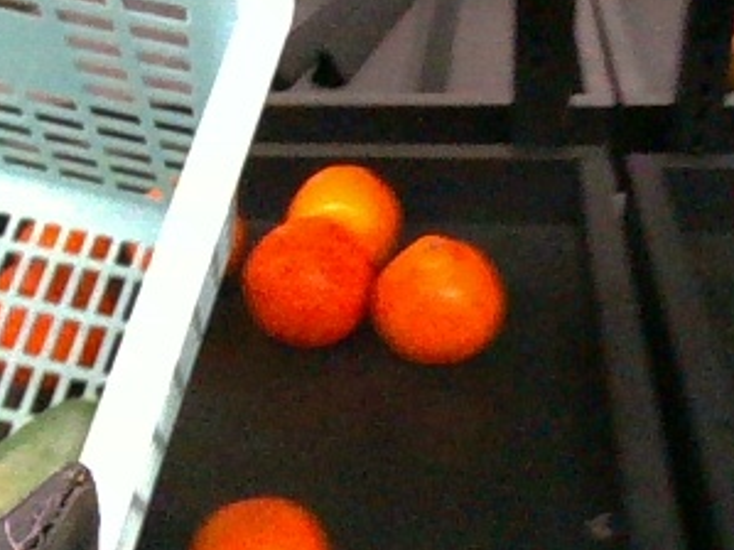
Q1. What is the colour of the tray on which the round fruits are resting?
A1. The tray is black.

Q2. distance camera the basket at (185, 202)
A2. 309 mm

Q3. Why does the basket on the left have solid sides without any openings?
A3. The basket on the left does not have solid sides, as it is perforated with many slots.

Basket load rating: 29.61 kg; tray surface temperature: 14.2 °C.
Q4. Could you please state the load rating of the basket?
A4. The load rating of the basket is 29.61 kg.

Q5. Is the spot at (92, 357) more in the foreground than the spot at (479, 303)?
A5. Yes

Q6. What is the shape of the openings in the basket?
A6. The openings in the basket are roughly rectangular.

